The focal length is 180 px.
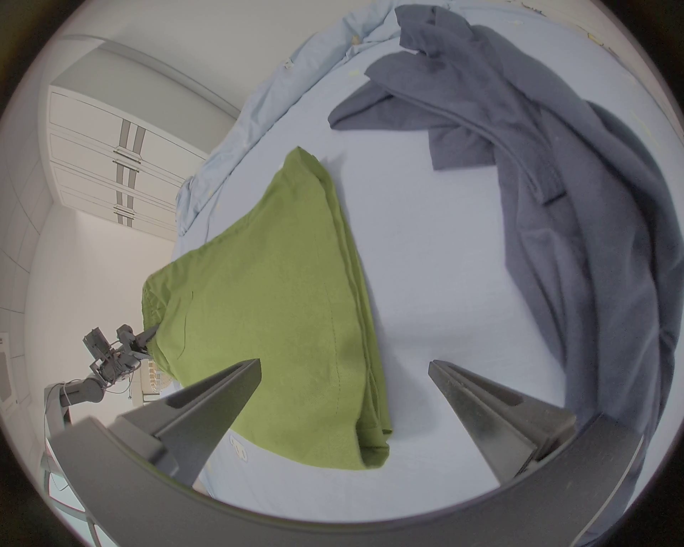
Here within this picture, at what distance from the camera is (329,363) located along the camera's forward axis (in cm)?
11.6

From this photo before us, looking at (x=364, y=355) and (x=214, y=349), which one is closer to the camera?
(x=364, y=355)

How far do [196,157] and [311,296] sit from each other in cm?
137.6

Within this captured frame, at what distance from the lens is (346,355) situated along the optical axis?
11.2cm

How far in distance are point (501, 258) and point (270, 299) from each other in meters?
0.176

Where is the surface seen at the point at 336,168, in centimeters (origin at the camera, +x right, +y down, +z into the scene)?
(-0.6, -11.1, 17.8)

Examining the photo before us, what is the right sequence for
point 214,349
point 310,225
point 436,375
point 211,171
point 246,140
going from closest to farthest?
point 436,375 < point 310,225 < point 214,349 < point 246,140 < point 211,171

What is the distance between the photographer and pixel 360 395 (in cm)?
10.0

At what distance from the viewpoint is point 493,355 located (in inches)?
2.94

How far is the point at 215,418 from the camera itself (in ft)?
0.164

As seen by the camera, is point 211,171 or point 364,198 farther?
point 211,171

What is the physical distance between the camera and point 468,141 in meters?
0.093

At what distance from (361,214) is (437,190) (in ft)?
0.199

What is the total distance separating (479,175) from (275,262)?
0.178 meters

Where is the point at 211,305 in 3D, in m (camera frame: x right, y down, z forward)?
(-0.179, 0.043, 0.221)

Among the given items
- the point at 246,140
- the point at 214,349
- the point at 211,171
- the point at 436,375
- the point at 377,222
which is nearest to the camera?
the point at 436,375

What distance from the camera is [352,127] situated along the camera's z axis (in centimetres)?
17.6

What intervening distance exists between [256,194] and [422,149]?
26.0 centimetres

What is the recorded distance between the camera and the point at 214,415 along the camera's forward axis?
50mm

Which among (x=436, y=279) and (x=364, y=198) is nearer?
(x=436, y=279)

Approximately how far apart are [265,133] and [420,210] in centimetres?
47.3

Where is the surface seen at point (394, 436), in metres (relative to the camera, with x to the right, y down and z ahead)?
(0.033, 0.101, 0.089)

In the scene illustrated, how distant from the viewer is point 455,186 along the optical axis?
0.106m
